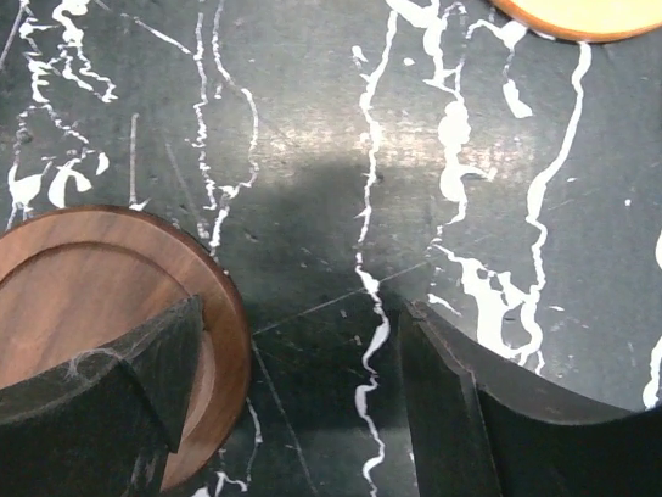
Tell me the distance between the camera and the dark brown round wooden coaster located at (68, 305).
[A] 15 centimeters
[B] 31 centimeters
[A] 15 centimeters
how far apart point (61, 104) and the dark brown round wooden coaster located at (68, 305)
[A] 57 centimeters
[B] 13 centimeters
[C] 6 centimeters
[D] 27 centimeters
[C] 6 centimeters
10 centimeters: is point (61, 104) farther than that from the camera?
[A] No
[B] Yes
[B] Yes
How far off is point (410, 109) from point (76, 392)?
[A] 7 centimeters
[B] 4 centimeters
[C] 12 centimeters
[C] 12 centimeters
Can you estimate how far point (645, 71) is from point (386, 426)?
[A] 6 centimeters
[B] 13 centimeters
[B] 13 centimeters
